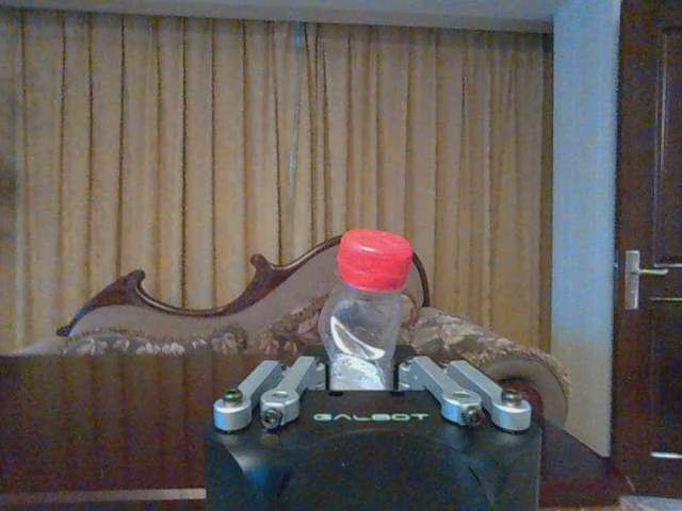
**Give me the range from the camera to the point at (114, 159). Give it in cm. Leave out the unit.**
238.5

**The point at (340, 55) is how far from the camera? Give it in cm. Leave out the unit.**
249.6

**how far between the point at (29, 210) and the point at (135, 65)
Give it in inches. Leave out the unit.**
40.6

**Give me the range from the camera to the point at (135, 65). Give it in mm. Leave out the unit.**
2384

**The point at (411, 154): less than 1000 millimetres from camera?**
No

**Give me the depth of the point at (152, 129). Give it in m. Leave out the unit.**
2.394

